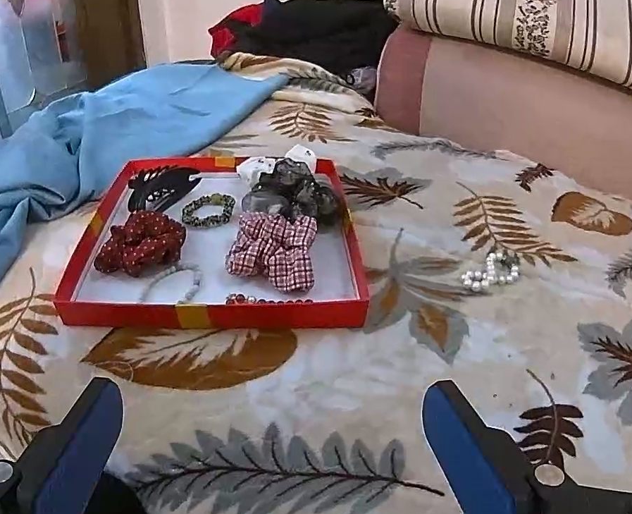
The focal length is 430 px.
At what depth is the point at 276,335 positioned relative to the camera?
33.9cm

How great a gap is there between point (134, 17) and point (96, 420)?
141.6 cm

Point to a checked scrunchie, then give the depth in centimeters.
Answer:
[277,249], 38.0 centimeters

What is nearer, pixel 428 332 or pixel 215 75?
pixel 428 332

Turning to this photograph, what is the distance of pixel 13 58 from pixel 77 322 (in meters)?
0.988

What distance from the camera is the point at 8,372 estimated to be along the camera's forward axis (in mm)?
296

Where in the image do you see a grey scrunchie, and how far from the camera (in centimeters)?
(290, 195), 44.0 centimeters

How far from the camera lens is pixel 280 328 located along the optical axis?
34.5cm

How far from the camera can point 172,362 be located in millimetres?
309

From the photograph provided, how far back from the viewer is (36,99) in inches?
38.30

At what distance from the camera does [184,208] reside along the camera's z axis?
1.482 ft

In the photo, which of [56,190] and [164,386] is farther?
[56,190]

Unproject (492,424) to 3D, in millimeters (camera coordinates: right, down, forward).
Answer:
(131, 120, 280)

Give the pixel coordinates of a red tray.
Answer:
(210, 316)

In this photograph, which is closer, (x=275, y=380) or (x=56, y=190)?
(x=275, y=380)

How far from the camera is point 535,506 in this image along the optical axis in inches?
2.67

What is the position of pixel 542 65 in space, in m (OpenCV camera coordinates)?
(0.390, -0.320, 0.609)

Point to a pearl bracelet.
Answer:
(491, 271)

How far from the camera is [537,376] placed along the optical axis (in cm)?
31.8

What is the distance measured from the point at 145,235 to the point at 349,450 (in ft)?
0.861

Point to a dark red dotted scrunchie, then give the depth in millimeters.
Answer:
(140, 241), 379 millimeters

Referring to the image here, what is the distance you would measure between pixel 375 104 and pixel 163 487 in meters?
0.752
